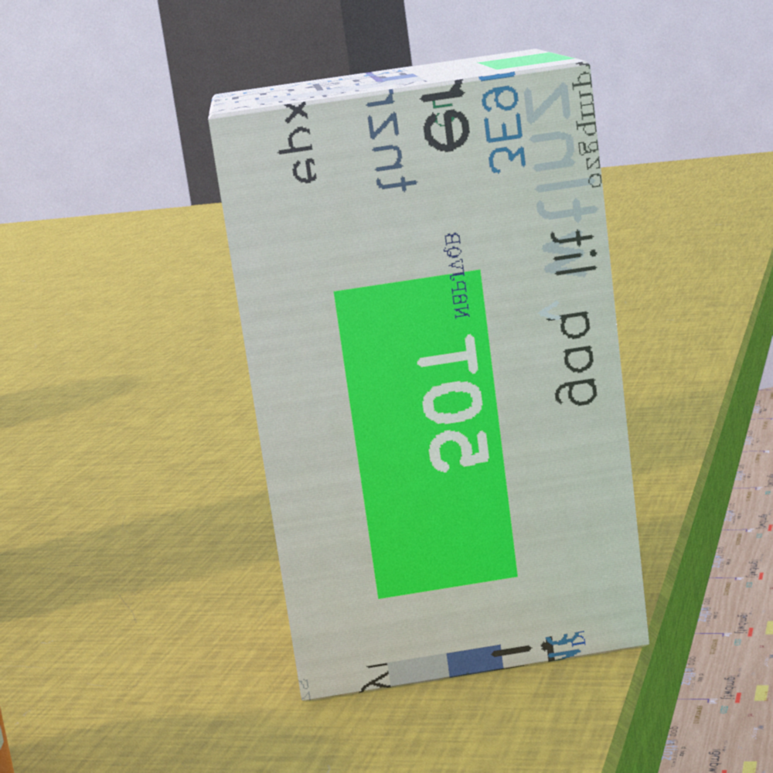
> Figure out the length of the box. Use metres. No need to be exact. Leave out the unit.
0.14
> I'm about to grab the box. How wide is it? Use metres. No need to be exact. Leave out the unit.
0.08
